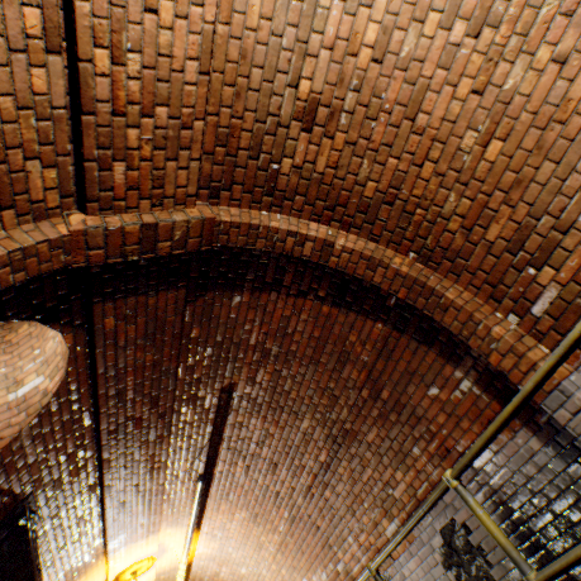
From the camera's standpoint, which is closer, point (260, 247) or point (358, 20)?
point (358, 20)

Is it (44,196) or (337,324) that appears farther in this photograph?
(337,324)

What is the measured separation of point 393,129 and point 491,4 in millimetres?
979

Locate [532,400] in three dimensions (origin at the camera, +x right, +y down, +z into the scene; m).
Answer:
(1.87, 0.84, 3.19)

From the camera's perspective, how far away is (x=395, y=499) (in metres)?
4.78

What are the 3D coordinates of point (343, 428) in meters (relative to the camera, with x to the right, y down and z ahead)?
(0.64, 1.64, 5.05)

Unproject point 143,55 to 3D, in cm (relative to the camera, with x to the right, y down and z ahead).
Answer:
(-90, -146, 239)

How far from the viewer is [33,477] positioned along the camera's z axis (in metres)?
4.37

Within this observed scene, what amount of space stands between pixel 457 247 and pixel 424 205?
1.42 ft

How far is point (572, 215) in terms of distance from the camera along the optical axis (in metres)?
2.63

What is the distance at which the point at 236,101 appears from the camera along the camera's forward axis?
2946 mm

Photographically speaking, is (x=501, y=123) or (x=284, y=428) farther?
(x=284, y=428)

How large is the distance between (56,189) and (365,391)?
11.6 ft

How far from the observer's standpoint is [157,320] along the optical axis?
3.96 meters

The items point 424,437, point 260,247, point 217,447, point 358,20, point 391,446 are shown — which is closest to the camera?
point 358,20

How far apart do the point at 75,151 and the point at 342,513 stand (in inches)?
212

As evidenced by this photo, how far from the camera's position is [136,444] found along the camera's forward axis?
5158 mm

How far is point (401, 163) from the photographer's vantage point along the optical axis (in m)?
3.16

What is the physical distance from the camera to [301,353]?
470 cm

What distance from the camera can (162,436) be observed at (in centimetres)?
534

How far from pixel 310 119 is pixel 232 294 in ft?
6.36

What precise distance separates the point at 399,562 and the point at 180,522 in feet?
13.6

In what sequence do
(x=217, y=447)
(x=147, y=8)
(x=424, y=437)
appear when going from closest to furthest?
(x=147, y=8) → (x=424, y=437) → (x=217, y=447)
